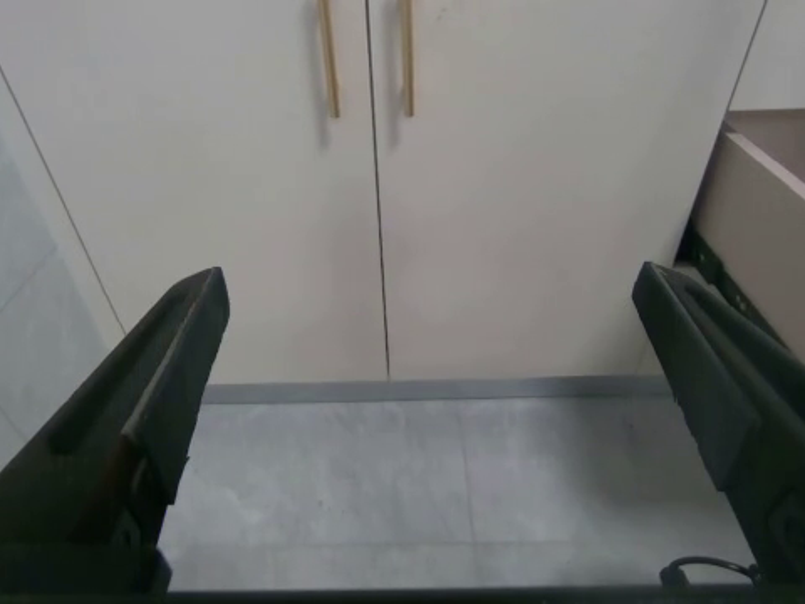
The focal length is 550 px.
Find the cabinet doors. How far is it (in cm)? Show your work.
Location: (532, 168)
Edge pixels: (379, 188), (696, 188)
Apparent size = 696 - 379 = 317 px
True size ~ 40.5 cm
Depth = focal length * true size / apparent size = 550 * 40.5 / 317 = 70.3 cm
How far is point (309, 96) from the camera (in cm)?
61.5
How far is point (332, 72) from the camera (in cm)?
57.6
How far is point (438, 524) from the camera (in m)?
0.893
